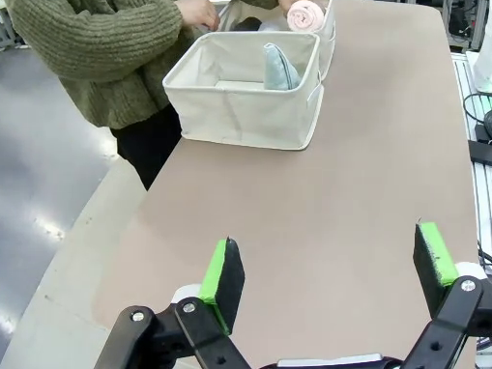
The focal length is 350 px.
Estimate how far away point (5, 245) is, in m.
1.581
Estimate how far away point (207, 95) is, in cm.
62.3
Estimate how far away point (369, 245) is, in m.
0.521
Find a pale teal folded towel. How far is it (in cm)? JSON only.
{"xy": [278, 67], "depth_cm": 58.3}
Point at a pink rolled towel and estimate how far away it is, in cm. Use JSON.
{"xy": [307, 16], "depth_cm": 75.1}
